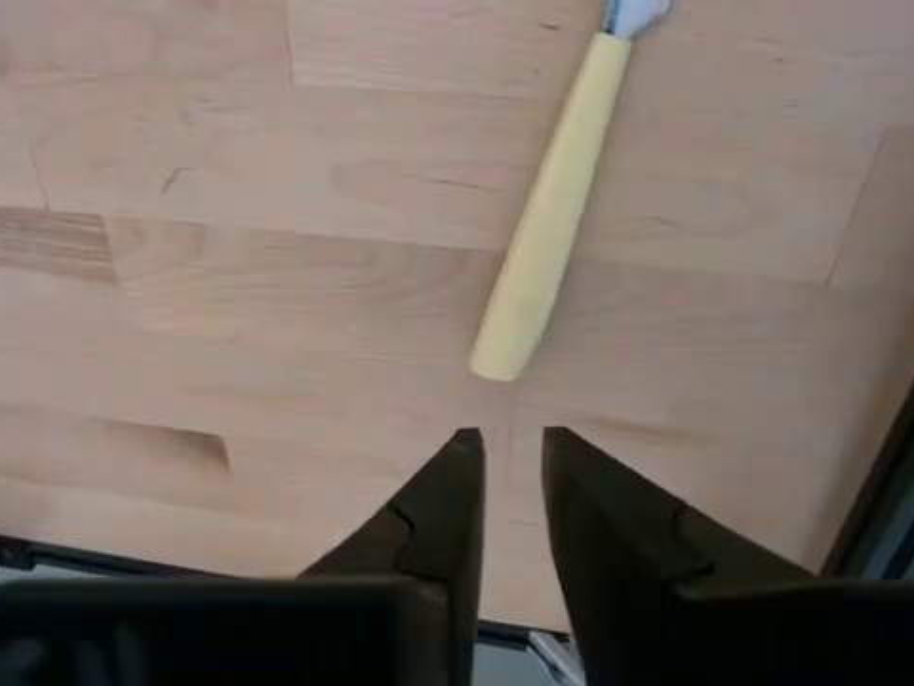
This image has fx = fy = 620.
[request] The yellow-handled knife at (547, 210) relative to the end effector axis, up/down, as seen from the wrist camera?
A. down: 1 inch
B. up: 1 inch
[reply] B.
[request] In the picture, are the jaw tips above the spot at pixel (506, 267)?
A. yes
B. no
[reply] B.
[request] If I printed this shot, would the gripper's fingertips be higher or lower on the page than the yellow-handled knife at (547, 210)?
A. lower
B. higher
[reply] A.
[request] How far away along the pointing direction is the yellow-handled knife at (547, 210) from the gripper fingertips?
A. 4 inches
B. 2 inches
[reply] A.
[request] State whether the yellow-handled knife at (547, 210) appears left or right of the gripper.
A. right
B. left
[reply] A.
